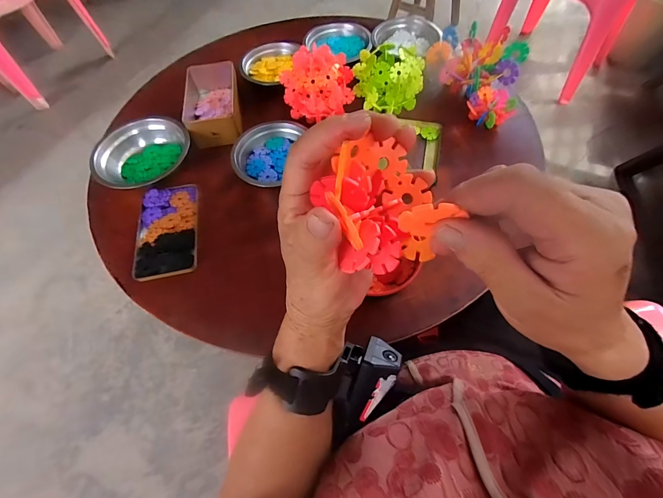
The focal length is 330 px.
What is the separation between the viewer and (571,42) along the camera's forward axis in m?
1.28

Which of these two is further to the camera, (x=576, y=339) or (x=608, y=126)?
(x=608, y=126)

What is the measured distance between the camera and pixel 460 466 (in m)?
0.22

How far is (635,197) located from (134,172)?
1.43 m

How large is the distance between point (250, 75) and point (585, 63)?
123.6 cm

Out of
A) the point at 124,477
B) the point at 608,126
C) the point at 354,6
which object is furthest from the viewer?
the point at 354,6

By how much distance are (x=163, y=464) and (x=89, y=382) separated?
1.028ft

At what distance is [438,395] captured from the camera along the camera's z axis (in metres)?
0.30

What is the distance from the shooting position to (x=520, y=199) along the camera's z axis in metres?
0.13

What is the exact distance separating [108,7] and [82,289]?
1.67 m

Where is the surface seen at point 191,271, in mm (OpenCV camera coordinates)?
(-206, 33, 481)

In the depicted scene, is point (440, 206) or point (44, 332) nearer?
point (440, 206)

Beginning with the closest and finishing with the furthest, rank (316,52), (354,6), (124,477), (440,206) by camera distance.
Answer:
(440,206) → (316,52) → (124,477) → (354,6)

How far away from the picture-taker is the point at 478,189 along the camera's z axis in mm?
139

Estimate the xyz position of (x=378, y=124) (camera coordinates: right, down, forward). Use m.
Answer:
(0.027, -0.070, 0.185)

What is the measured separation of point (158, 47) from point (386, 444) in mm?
2002

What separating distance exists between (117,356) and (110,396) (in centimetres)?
10.8

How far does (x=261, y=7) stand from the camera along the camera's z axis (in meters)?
1.75

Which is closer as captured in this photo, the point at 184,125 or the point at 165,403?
the point at 184,125

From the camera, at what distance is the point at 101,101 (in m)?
1.40

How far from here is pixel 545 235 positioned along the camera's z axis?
5.13 inches

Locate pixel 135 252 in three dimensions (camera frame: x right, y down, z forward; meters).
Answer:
(-0.302, 0.005, 0.506)

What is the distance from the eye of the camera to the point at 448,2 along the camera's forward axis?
1464 mm
